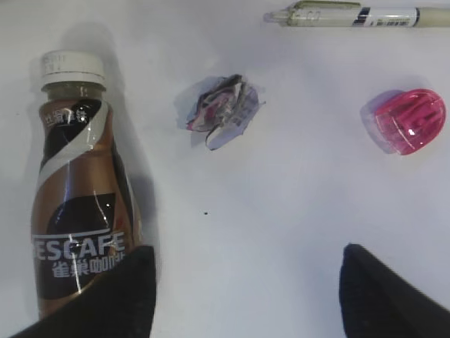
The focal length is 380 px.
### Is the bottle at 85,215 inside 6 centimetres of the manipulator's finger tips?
no

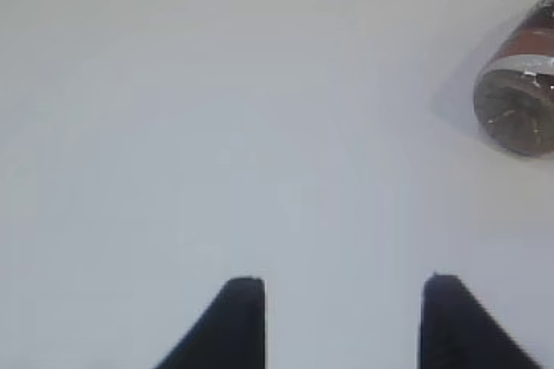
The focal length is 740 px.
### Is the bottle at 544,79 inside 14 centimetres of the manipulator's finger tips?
no

